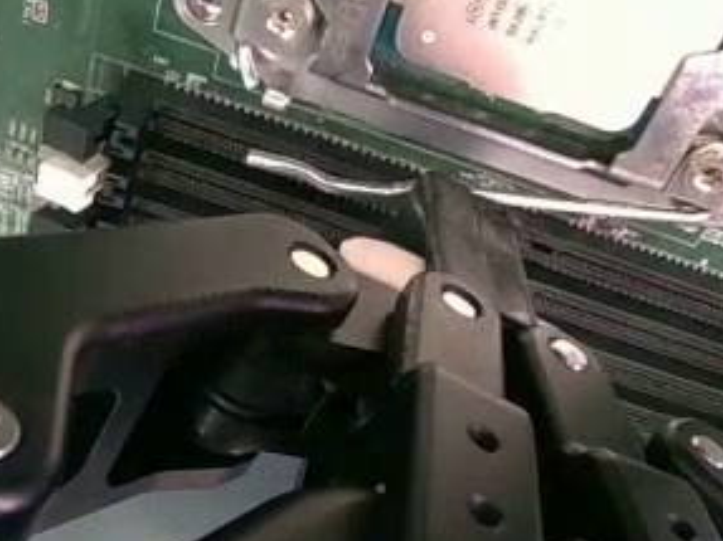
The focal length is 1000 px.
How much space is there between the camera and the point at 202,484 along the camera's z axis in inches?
4.33

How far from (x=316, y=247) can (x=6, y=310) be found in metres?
0.043

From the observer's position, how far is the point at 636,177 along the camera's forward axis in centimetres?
15.8

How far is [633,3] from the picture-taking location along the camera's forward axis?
13.8cm

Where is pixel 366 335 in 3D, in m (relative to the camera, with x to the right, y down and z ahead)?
(0.001, 0.007, 0.114)

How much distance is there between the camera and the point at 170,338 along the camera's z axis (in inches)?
3.69

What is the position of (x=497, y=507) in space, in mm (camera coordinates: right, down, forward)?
(11, 20, 83)

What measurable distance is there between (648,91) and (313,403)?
0.072 m

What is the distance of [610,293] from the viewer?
179 millimetres

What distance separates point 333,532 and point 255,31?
0.091 m

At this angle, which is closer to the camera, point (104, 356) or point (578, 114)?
point (104, 356)

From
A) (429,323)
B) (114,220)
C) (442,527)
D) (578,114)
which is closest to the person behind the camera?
(442,527)

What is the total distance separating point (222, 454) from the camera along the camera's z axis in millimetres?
108

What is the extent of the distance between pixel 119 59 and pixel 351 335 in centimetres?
7.6

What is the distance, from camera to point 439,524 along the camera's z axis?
7.7 centimetres

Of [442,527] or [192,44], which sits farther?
[192,44]

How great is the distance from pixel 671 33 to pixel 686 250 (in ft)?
0.150

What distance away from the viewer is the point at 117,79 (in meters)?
0.166

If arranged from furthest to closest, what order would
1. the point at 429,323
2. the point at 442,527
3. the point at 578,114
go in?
1. the point at 578,114
2. the point at 429,323
3. the point at 442,527

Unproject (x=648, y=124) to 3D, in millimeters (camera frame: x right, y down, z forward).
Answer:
(43, -22, 150)

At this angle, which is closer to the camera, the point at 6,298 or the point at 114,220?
the point at 6,298

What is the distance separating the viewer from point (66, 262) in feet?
0.300
